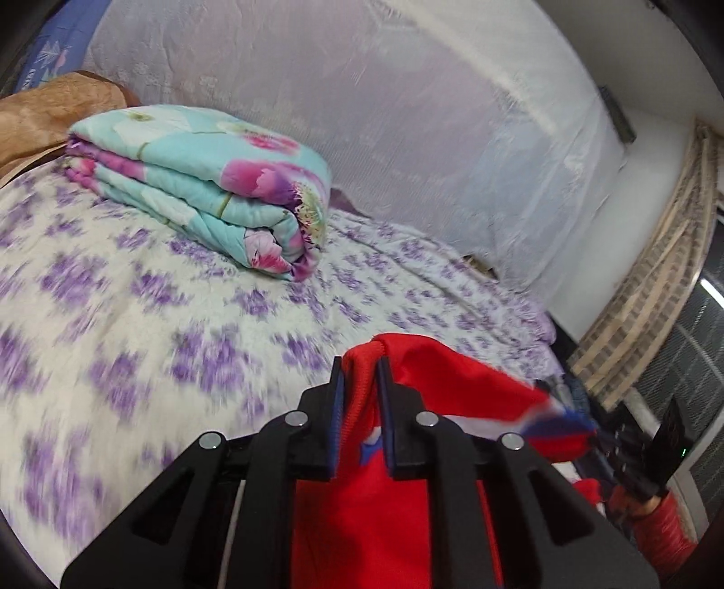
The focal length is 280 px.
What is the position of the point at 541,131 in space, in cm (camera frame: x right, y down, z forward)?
(59.2, -54.1, 62.4)

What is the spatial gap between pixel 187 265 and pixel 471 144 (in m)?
0.745

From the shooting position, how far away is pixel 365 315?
0.408 m

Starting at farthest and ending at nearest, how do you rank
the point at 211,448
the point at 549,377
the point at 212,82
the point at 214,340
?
1. the point at 549,377
2. the point at 212,82
3. the point at 214,340
4. the point at 211,448

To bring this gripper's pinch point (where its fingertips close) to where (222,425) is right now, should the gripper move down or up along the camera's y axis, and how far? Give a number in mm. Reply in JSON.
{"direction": "down", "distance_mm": 47}

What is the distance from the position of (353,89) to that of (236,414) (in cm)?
68.2

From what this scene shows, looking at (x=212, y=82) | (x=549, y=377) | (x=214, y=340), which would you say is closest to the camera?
(x=214, y=340)

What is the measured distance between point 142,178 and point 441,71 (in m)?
0.713

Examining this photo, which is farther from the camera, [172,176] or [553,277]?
[553,277]

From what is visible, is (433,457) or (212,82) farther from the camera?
(212,82)

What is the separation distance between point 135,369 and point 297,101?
63.5 centimetres

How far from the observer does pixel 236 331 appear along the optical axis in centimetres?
21.8

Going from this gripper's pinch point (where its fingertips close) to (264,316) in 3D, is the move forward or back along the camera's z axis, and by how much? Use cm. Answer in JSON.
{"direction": "forward", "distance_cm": 12.4}

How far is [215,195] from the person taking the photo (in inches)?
10.68

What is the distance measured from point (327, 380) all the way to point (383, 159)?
0.602 meters

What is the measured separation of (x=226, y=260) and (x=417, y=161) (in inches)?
22.66

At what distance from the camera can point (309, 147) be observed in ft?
1.958

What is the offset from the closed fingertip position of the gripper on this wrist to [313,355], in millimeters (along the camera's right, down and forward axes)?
(-41, 18, 122)

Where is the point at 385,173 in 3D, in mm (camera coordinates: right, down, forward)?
(72, -328, 669)

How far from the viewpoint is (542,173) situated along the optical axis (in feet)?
2.256

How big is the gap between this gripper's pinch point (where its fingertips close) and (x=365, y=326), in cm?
25.3

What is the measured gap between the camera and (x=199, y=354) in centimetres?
18.1

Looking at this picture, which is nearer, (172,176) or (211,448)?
(211,448)

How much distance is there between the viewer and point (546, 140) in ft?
2.093

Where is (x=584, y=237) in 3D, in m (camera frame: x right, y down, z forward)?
(0.995, -0.268, 0.890)

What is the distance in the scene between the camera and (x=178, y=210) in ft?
0.855

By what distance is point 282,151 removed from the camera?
1.376 feet
